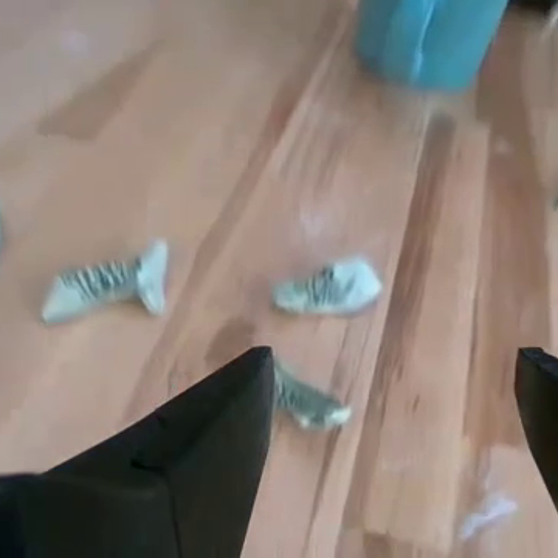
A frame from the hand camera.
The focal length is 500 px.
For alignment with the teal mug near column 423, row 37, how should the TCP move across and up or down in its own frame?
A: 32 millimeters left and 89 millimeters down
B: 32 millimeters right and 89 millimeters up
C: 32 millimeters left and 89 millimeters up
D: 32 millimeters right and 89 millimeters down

B

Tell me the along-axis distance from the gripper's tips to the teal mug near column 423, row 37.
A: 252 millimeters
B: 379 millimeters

A

